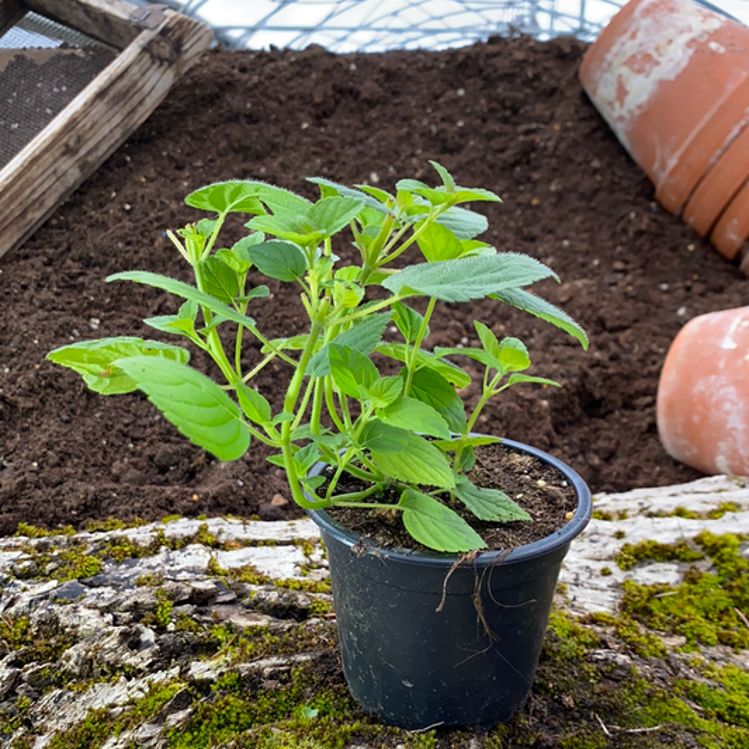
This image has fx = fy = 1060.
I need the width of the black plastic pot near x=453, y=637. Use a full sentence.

To fit around the black plastic pot near x=453, y=637, the fingers should spread 5.4 inches.

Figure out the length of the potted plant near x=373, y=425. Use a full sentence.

The overall length of the potted plant near x=373, y=425 works out to 10.7 inches.

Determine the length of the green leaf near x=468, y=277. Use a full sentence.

Physically, the green leaf near x=468, y=277 is about 2.7 inches in length.

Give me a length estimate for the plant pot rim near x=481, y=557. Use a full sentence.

At full length, the plant pot rim near x=481, y=557 measures close to 4.8 inches.

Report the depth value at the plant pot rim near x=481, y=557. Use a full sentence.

From the viewpoint of this photo, the plant pot rim near x=481, y=557 is 18.8 inches away.

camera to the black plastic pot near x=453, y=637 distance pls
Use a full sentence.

Along the camera's viewing axis, the black plastic pot near x=453, y=637 is 19.8 inches out.

